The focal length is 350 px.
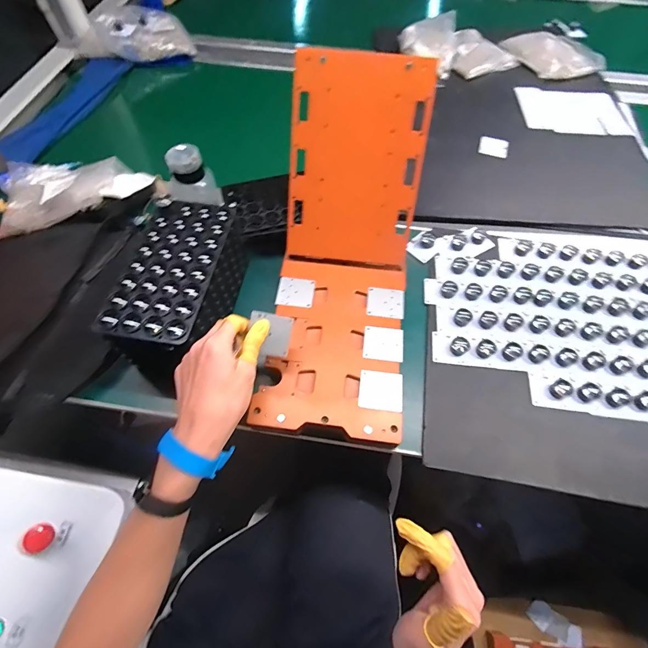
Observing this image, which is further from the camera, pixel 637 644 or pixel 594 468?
pixel 637 644

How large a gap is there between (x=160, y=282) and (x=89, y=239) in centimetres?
19.9

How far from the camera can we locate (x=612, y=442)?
407 millimetres

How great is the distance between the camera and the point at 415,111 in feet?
1.335

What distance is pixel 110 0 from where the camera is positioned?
97.6 cm

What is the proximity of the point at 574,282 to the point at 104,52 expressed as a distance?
106.0 centimetres

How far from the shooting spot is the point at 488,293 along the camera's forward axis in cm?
49.8

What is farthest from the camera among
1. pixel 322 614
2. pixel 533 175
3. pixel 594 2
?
pixel 594 2

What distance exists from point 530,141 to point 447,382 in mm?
511

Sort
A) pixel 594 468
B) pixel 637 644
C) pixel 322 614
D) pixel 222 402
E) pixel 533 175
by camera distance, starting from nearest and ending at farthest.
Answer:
pixel 222 402
pixel 594 468
pixel 322 614
pixel 533 175
pixel 637 644

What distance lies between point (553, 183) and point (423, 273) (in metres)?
0.309

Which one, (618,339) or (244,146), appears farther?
(244,146)

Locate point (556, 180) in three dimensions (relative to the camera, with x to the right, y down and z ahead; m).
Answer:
(0.401, -0.247, 0.607)

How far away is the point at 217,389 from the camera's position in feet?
1.086

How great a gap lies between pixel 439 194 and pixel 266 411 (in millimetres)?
461

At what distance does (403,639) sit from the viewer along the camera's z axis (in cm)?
30.2

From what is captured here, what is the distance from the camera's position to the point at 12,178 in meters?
0.569

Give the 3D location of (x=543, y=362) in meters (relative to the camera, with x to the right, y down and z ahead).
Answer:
(0.279, 0.049, 0.448)

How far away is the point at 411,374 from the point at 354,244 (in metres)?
0.187

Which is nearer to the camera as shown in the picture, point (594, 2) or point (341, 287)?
point (341, 287)

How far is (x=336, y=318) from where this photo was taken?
1.483 feet

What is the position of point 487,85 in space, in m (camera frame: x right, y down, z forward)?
(0.344, -0.503, 0.743)

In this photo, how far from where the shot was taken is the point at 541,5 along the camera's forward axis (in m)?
1.029
